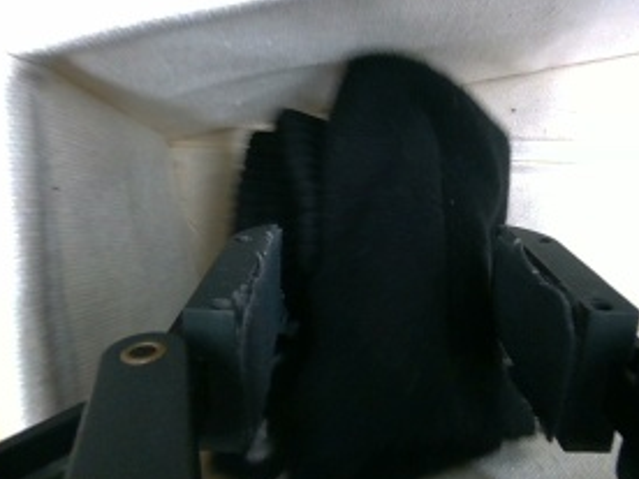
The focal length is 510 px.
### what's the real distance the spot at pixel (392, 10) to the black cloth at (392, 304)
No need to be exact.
6 centimeters.

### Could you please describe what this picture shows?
A gripper with dark fingers is positioned around a dark, soft-looking fabric item inside a pale, fabric-lined container.

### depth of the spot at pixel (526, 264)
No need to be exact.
8 centimeters.

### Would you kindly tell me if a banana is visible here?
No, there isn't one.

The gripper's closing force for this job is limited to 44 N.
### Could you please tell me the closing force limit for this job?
The closing force limit is 44 N.

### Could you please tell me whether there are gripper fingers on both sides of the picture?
Yes, there are.

